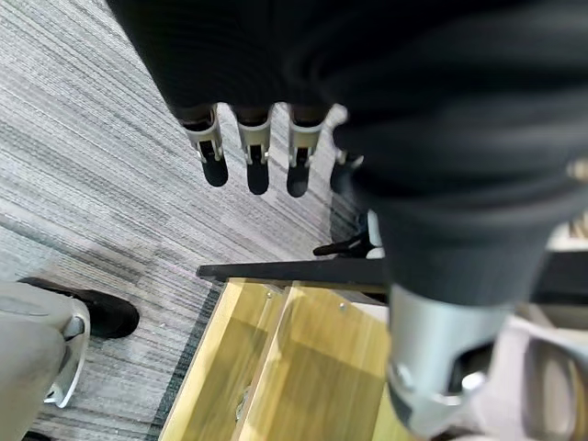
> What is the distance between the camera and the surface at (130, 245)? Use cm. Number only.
50.4
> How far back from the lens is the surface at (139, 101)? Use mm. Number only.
535
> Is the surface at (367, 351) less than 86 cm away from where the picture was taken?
Yes
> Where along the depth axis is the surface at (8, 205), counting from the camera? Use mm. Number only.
424
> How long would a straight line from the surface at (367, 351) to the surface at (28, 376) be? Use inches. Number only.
14.2
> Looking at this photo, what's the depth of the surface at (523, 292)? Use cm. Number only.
5.5
